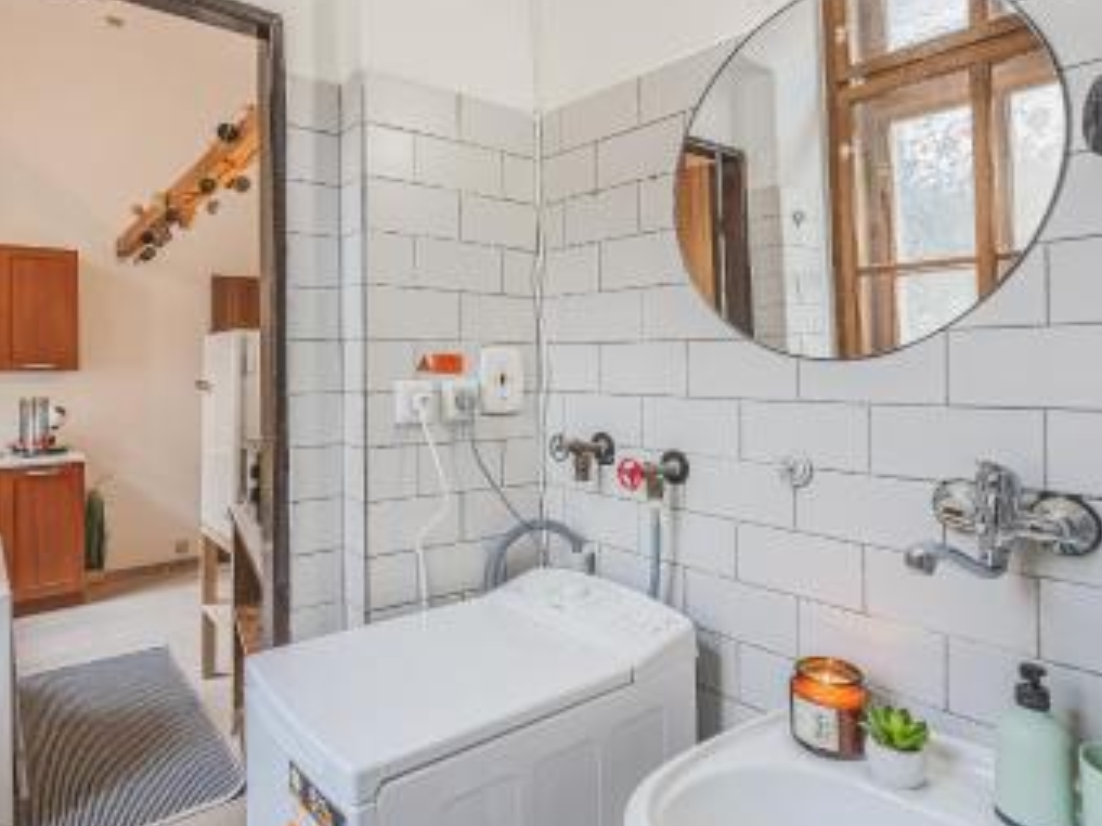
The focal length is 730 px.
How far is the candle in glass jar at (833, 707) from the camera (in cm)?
97.8
